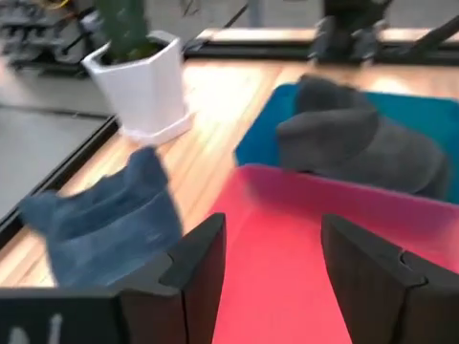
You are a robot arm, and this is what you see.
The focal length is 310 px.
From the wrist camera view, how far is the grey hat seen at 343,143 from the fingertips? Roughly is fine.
0.24 meters
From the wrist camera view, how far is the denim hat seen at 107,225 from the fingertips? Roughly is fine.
0.31 meters
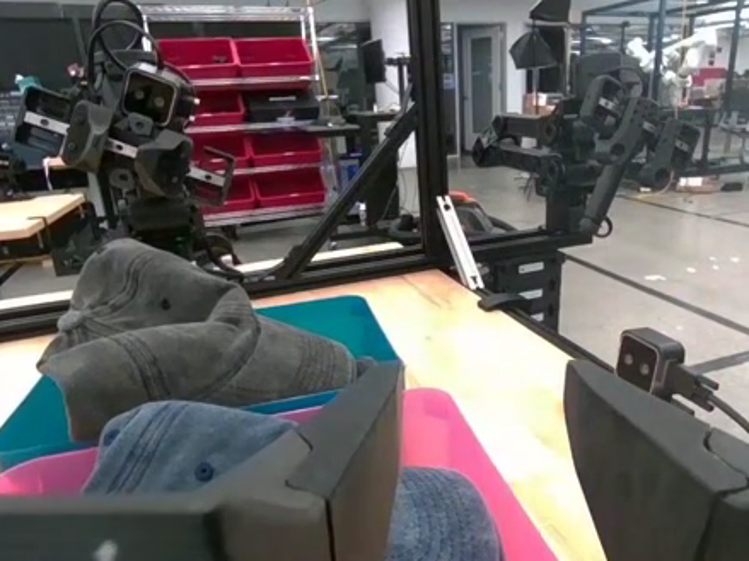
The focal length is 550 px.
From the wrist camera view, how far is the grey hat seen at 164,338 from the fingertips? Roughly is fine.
0.29 meters
